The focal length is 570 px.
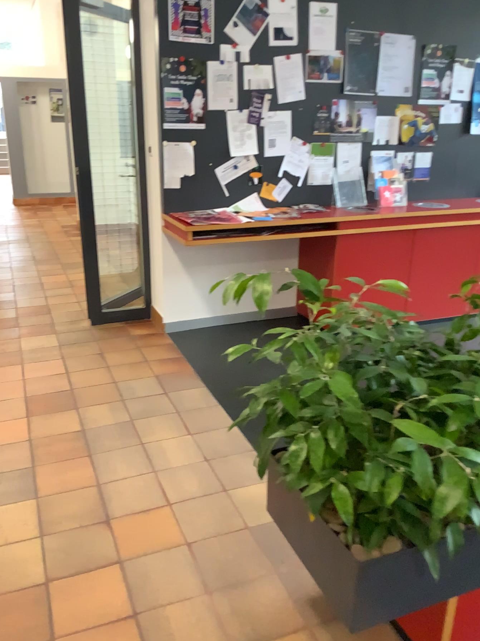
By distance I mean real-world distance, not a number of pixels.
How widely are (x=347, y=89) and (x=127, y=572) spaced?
3571mm

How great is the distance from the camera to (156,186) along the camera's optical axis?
3861mm

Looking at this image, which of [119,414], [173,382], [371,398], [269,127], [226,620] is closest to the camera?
[371,398]

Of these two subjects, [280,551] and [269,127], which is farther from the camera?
[269,127]

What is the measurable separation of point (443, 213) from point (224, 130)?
1728mm

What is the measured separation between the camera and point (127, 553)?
2.08 m

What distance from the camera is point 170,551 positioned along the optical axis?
6.87 feet

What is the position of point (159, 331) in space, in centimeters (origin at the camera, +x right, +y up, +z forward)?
(-60, -8, 427)

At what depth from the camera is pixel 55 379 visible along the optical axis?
3470 mm

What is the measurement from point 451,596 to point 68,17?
3.84 metres

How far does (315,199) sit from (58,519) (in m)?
2.95

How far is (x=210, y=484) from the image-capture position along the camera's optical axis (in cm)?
250

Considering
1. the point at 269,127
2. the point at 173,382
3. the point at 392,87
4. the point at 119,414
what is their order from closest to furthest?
the point at 119,414, the point at 173,382, the point at 269,127, the point at 392,87

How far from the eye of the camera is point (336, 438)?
133cm

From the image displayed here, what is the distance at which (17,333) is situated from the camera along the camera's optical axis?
4.19 metres

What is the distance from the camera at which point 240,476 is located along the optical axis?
256cm

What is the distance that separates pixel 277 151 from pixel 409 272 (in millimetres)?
1334

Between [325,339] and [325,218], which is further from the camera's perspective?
[325,218]

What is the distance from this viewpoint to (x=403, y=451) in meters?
1.25

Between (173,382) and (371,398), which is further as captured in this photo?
(173,382)

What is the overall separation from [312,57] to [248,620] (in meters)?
3.57

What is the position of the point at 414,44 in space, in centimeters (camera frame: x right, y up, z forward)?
(131, 207, 427)

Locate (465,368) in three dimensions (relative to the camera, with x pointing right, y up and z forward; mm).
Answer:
(670, -144, 1707)
